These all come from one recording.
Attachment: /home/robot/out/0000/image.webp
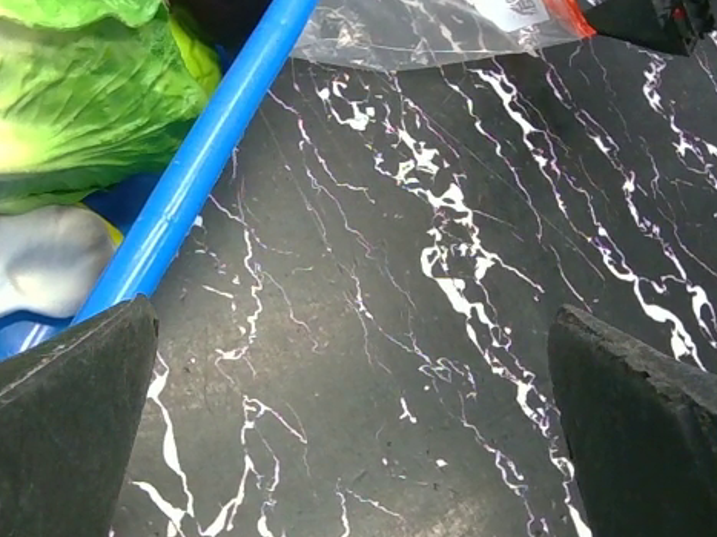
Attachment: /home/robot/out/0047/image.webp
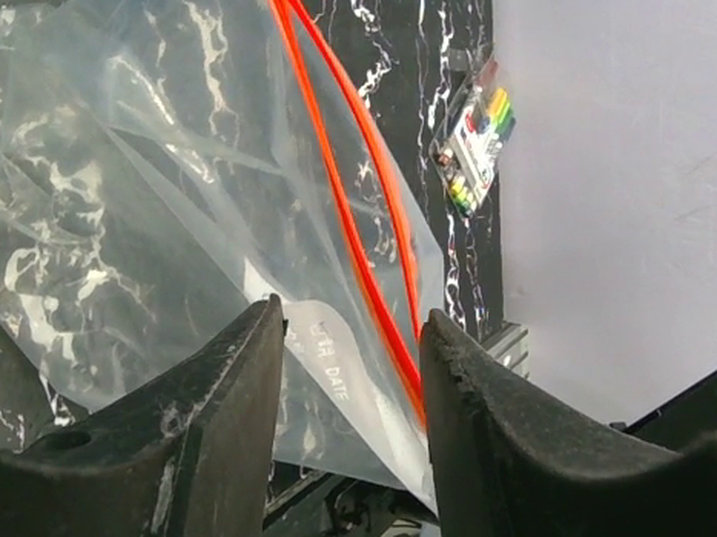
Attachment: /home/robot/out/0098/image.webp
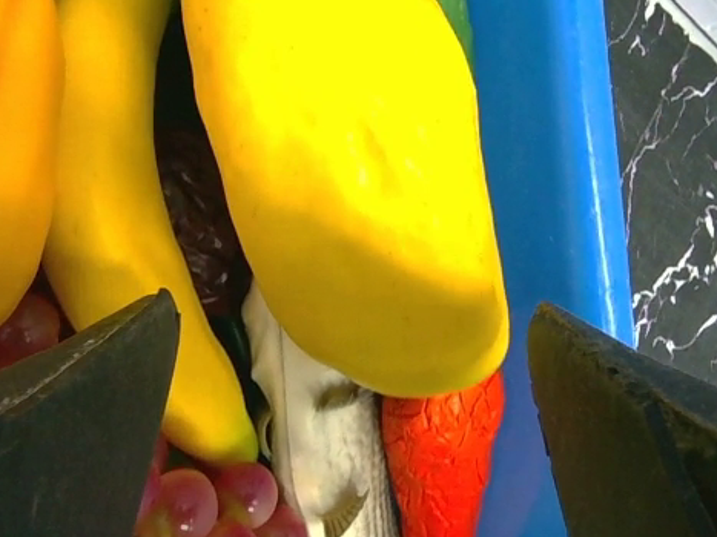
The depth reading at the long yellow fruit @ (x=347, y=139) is 13.5 centimeters.
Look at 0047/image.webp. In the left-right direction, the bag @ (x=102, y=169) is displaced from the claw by 12.8 centimeters left.
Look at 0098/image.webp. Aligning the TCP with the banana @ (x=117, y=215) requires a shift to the left.
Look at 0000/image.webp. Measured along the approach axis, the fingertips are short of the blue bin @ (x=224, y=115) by 12.8 centimeters.
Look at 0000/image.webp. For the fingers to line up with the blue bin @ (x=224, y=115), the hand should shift 5.2 centimeters left.
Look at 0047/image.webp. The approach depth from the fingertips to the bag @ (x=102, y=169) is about 15.8 centimeters.
